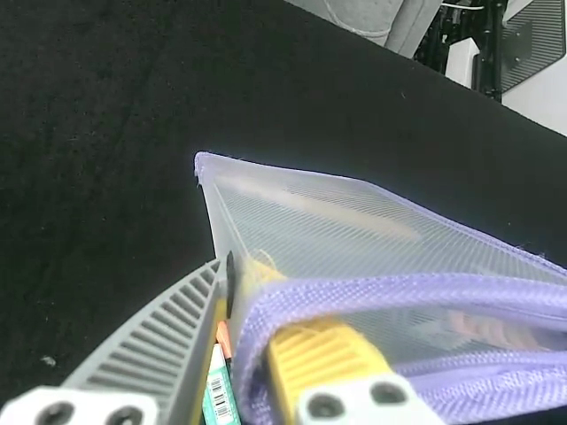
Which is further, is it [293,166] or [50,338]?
[293,166]

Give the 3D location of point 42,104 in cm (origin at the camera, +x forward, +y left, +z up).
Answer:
(27.2, 15.5, 6.9)

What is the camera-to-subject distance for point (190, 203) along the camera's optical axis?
0.279 metres

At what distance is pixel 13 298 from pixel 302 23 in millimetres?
300

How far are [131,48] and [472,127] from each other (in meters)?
0.299

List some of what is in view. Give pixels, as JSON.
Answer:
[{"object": "translucent purple mesh pouch", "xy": [354, 231]}]

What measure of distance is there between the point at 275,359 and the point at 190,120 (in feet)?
0.776

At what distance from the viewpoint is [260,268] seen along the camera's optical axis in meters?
0.121

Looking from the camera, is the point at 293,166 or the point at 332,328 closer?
the point at 332,328

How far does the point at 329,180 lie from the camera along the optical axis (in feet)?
1.002

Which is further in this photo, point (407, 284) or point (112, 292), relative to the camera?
point (112, 292)

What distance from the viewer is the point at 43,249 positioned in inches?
9.74

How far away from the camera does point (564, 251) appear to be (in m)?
0.360

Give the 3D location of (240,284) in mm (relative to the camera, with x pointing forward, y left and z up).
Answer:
(124, 10, -24)

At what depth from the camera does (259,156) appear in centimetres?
30.4

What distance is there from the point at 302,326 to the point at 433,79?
0.341 meters

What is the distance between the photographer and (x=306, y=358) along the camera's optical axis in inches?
3.54

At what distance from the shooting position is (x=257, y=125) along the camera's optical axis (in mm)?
312
